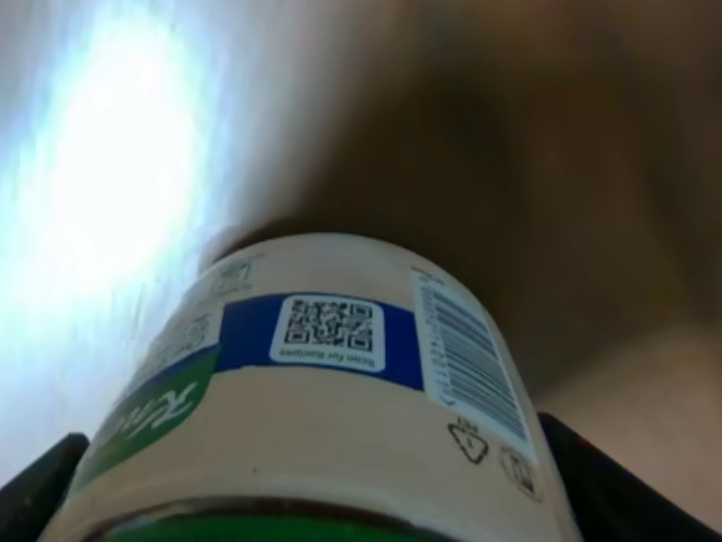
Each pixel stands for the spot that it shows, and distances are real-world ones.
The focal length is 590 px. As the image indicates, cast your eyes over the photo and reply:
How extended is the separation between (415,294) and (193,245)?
0.143 ft

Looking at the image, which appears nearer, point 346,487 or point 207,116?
point 346,487

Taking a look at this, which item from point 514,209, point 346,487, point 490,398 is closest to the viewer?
point 346,487

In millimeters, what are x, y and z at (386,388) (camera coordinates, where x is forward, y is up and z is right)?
(68, -13, 3)

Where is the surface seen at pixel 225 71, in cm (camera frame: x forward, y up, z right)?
(8.9, 3.1, -2.1)

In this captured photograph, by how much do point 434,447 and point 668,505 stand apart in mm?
27

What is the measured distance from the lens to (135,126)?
0.094 metres

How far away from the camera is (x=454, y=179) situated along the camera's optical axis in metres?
0.097

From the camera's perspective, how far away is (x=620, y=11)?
83mm

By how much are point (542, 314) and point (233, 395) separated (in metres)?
0.065

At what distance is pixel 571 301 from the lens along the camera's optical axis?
0.109 m

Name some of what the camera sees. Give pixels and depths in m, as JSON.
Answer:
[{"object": "white container", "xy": [317, 407], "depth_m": 0.064}, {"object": "barcode", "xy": [470, 361], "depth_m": 0.081}]

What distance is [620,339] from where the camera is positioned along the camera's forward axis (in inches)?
4.43

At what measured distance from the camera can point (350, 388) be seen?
2.63 inches

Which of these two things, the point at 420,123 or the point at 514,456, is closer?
the point at 514,456

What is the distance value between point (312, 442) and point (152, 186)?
0.197ft

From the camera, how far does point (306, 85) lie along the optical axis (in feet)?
0.294

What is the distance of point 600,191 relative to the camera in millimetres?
97
